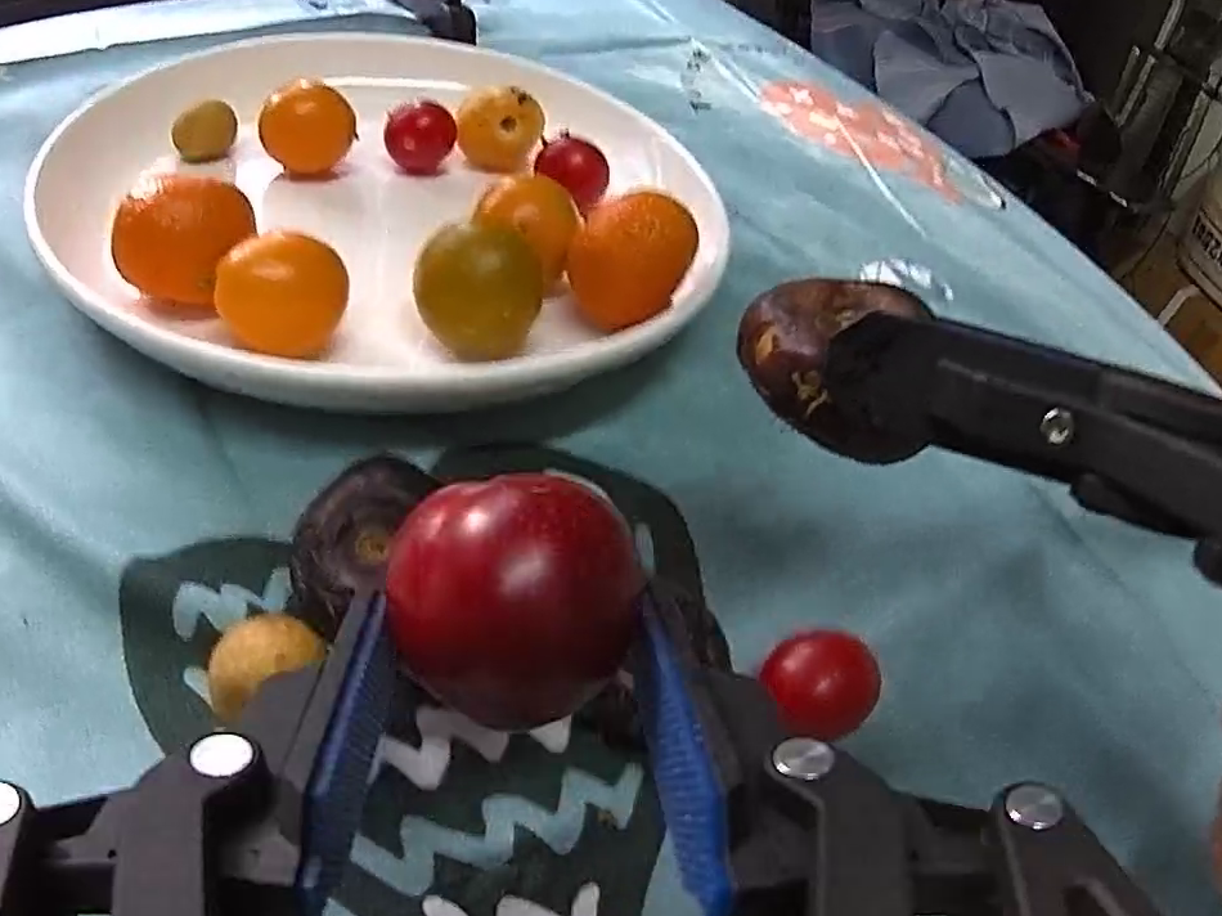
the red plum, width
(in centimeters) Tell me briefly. Approximately 3.7 centimetres.
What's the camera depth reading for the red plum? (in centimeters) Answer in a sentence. I'd say 10.4 centimetres.
